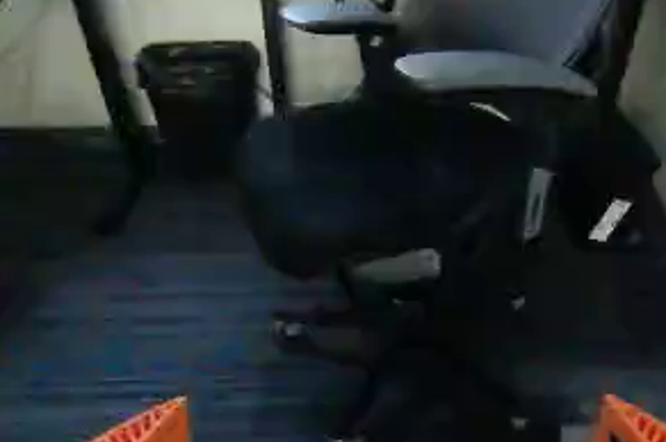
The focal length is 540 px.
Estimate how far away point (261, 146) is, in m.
0.969
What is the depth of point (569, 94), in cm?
61.5
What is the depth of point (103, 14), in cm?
179.5
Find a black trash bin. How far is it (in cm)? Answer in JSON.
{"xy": [201, 85], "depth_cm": 173.7}
